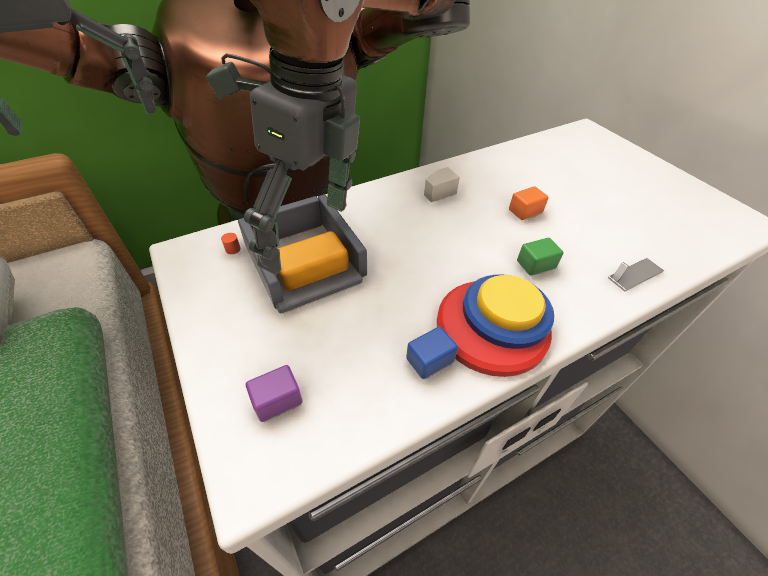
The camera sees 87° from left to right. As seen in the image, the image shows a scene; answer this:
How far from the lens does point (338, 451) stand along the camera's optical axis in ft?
1.322

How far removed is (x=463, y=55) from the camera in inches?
55.97

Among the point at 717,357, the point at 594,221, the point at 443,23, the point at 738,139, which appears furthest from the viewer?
the point at 717,357

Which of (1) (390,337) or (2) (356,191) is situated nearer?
(1) (390,337)

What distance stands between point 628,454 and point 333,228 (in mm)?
1222

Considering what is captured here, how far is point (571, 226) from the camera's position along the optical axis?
25.39 inches

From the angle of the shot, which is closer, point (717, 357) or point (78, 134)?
point (717, 357)

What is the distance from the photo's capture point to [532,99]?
1226 millimetres

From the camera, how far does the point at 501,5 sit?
120.6cm

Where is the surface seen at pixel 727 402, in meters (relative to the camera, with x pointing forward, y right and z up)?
(1.021, 0.870, -0.290)

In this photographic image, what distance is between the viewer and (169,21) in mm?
742

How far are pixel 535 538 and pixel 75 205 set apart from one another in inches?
59.69

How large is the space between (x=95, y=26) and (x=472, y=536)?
1.285 m

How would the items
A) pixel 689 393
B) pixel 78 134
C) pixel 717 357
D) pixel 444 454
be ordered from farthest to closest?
pixel 78 134, pixel 689 393, pixel 717 357, pixel 444 454

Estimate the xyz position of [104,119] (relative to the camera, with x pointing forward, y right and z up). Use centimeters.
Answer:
(121.2, -84.1, 50.7)

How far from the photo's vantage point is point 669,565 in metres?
1.059

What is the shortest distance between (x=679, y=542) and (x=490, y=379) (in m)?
1.100

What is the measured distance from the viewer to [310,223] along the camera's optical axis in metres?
0.617

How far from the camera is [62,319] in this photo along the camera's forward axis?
0.802m

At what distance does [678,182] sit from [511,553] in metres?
0.978

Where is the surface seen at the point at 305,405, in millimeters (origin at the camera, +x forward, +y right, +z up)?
(435, -85, -127)

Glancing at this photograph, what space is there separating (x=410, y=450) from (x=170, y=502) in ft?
2.219

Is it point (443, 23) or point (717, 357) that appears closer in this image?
point (443, 23)
